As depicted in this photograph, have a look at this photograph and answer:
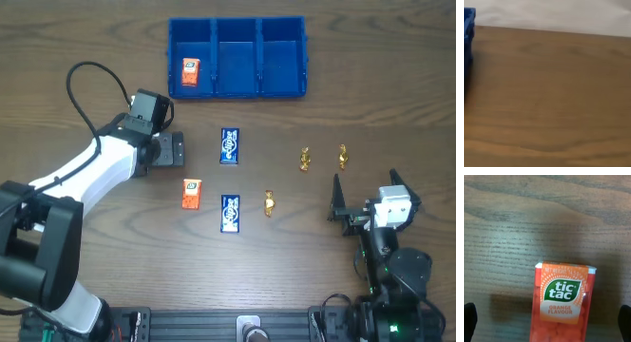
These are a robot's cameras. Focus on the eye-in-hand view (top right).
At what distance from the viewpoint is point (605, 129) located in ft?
1.25

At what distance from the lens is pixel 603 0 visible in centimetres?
57.6

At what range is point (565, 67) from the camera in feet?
1.63

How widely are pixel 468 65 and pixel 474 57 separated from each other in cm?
6.5

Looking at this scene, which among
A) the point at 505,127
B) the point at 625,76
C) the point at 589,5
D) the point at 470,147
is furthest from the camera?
the point at 589,5

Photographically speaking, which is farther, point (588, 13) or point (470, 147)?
point (588, 13)

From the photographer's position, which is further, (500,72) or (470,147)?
(500,72)

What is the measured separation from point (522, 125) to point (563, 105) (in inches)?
2.72

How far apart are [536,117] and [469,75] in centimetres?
13.1

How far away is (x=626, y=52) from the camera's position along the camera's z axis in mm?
567

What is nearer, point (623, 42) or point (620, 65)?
point (620, 65)

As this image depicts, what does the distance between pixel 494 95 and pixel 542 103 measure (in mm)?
66

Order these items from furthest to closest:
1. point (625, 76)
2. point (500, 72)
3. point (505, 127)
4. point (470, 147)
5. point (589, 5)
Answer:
point (589, 5) > point (625, 76) > point (500, 72) > point (505, 127) > point (470, 147)

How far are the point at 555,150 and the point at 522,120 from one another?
0.06 meters

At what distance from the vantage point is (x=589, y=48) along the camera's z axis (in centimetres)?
56.4

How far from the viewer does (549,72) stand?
47.6 cm

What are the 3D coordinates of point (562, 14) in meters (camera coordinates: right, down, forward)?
(0.027, -0.134, 0.586)

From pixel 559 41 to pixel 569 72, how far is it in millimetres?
114

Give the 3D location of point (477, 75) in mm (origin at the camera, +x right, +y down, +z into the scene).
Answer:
(-106, -12, 445)

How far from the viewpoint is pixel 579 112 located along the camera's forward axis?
0.40 meters

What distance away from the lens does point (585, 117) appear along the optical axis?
39.5cm

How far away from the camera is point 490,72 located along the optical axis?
0.46 meters

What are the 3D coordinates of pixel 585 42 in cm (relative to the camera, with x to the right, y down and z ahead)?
(6.9, -7.7, 58.2)
